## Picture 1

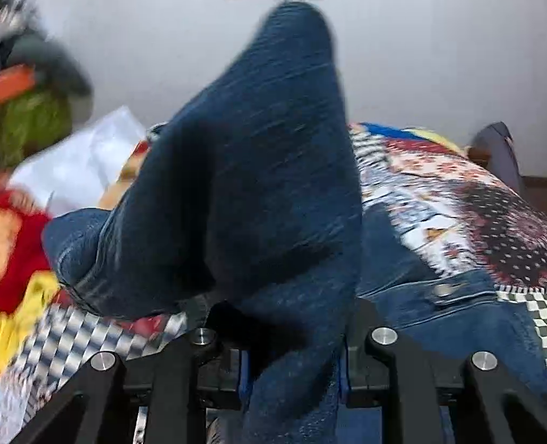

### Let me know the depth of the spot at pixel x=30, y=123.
Around 111.8cm.

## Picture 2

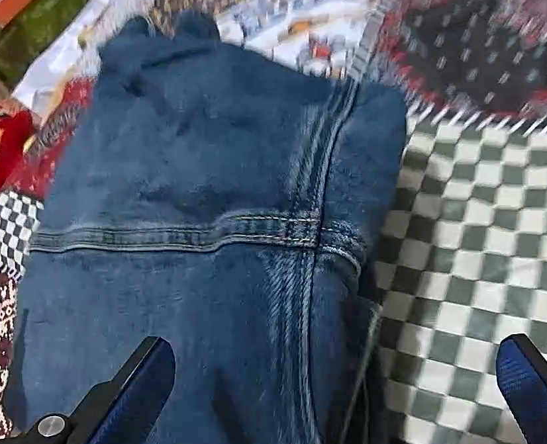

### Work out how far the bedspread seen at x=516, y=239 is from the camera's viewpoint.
Maybe 18.1cm.

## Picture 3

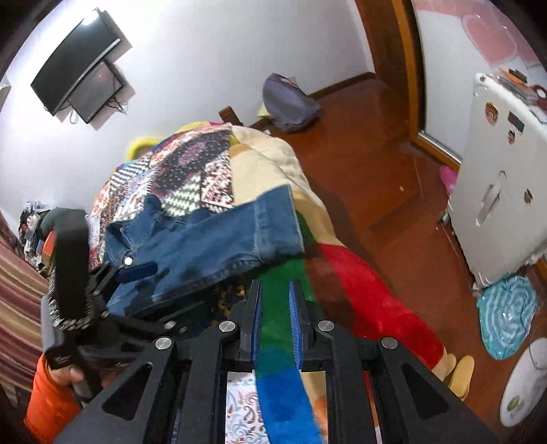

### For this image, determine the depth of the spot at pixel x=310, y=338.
Its depth is about 7.1cm.

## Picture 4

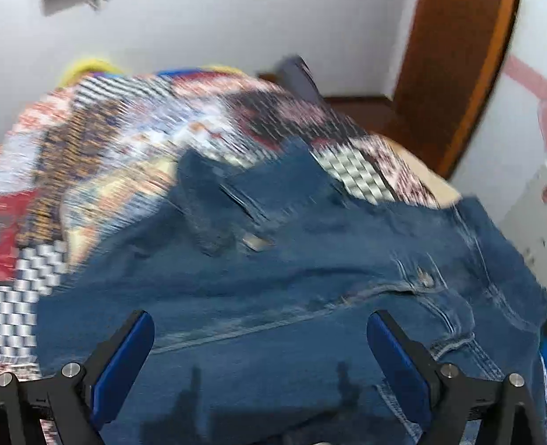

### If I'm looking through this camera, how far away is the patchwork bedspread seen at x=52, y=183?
Roughly 33.2cm from the viewpoint.

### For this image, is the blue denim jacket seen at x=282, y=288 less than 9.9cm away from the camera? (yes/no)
no

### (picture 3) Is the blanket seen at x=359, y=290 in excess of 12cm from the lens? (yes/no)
yes

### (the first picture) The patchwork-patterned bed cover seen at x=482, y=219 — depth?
Approximately 40.9cm.

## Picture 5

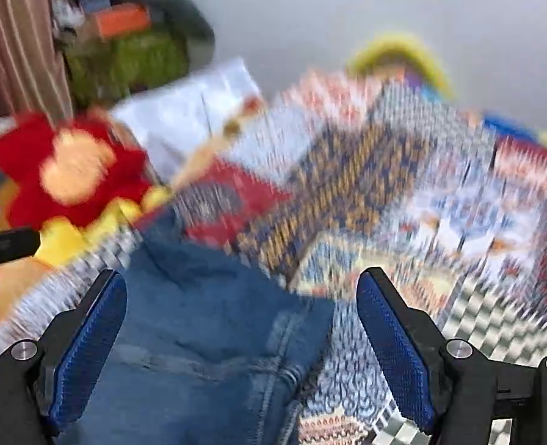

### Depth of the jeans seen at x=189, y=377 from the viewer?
Around 26.7cm.

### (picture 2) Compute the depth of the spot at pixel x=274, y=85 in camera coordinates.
18.3cm from the camera.

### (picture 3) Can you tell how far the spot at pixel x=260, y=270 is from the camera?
Close to 22.6cm.

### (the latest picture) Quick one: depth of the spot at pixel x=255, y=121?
The depth is 66.0cm.

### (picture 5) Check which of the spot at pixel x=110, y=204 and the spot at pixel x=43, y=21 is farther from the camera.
The more distant is the spot at pixel x=43, y=21.

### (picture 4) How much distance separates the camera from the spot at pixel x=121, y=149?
That's 34.5cm.

